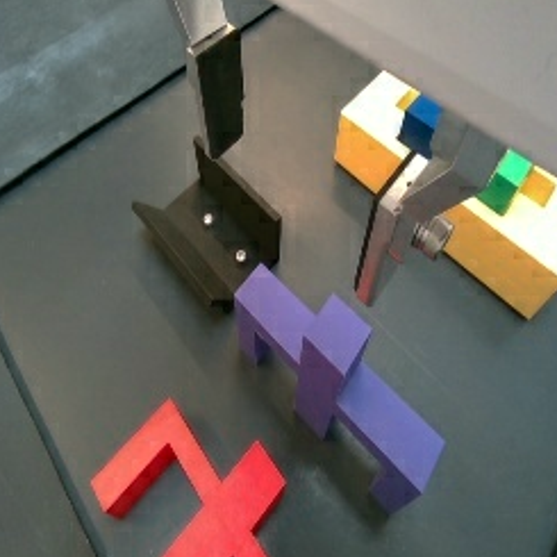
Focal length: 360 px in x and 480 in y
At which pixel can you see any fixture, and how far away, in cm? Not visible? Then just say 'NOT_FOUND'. [210, 237], 36.1 centimetres
